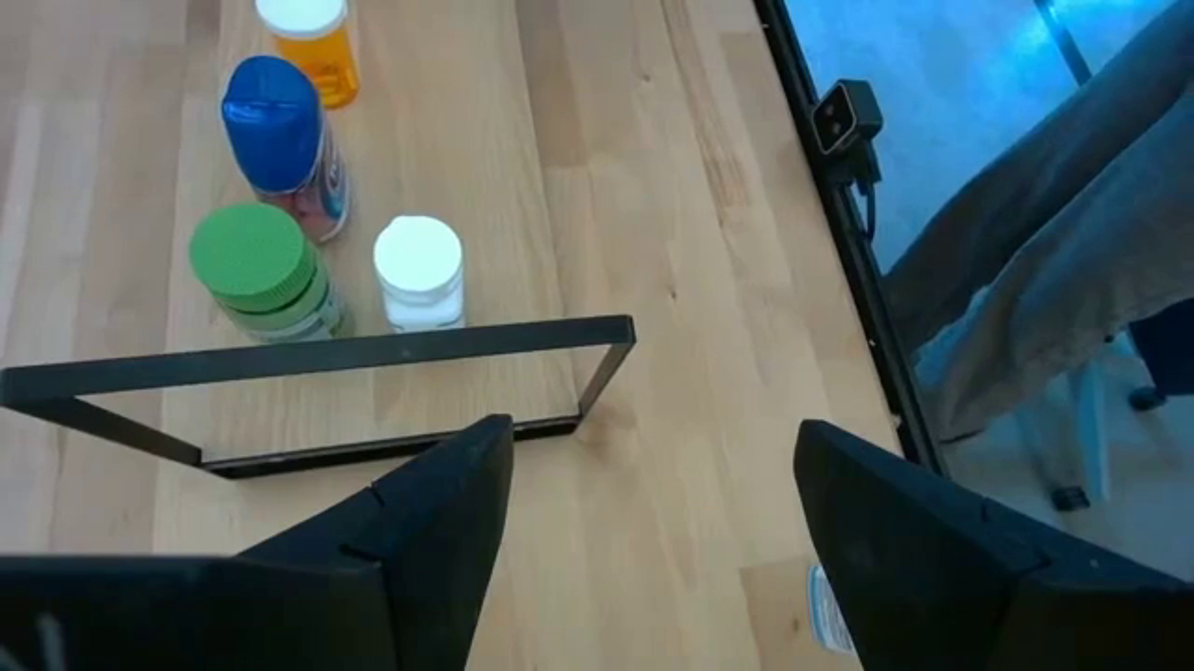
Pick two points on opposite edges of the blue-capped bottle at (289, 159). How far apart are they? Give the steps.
Actual size ≈ 9.5 cm
Opposite edges: (251, 57), (319, 241)
Size in the image = √((319 − 251)² + (241 − 57)²) = 196 px
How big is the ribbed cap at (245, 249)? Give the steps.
Actual size ≈ 4.9 cm
Opposite edges: (212, 212), (292, 301)
Size in the image = √((292 − 212)² + (301 − 212)²) = 120 px
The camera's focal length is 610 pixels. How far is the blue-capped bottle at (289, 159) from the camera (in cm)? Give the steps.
Distance = focal length × actual size / size in the image = 610 × 9.5 / 196 = 29.6 cm
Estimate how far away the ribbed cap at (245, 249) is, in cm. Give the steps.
Distance = focal length × actual size / size in the image = 610 × 4.9 / 120 = 24.9 cm
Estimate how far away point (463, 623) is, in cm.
8.0
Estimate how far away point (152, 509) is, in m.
0.33
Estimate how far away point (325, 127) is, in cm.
30.6
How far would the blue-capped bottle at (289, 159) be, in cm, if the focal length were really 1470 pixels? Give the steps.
Distance = focal length × actual size / size in the image = 1470 × 9.5 / 196 = 71.2 cm
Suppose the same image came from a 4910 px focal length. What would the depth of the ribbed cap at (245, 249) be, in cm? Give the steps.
Distance = focal length × actual size / size in the image = 4910 × 4.9 / 120 = 200.5 cm
